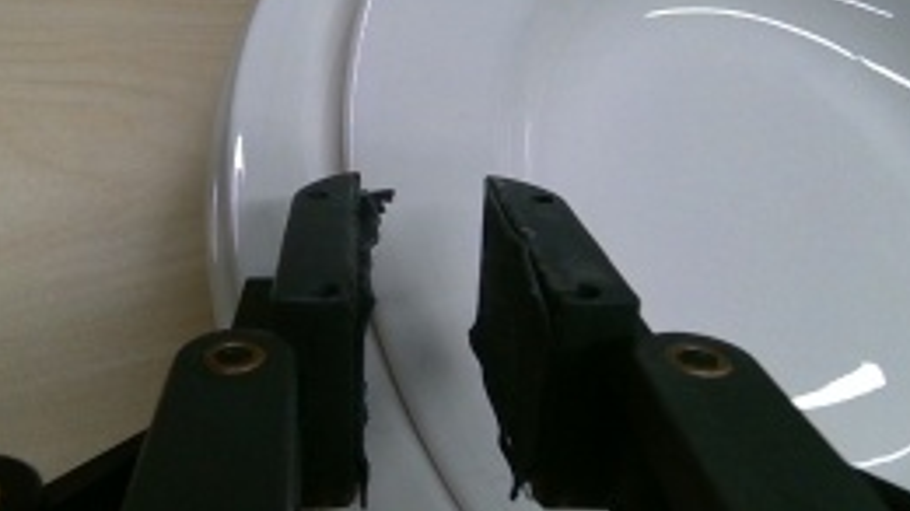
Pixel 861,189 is 0.039 m above the table.
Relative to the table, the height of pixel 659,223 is 0.025 m.
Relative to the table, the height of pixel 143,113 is 0.000 m.
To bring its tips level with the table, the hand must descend 0.050 m.
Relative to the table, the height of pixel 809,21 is 0.050 m.
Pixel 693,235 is 0.025 m above the table.
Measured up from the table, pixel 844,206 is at 0.036 m.
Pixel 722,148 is 0.032 m above the table.
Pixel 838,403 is 0.023 m above the table.
